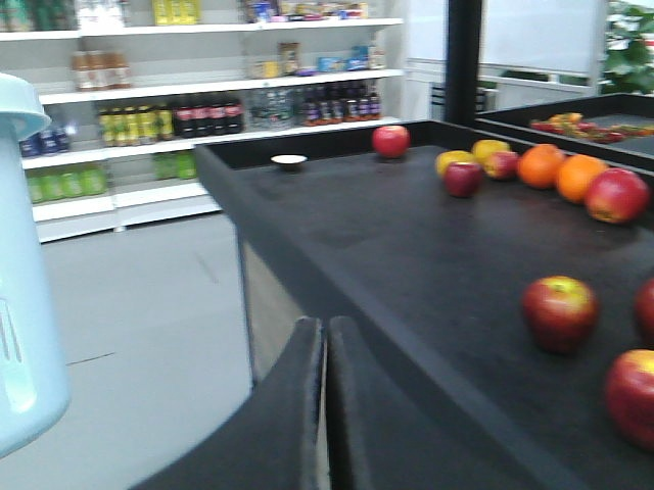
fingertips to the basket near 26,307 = 0.169 m
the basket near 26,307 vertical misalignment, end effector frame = down: 0.042 m
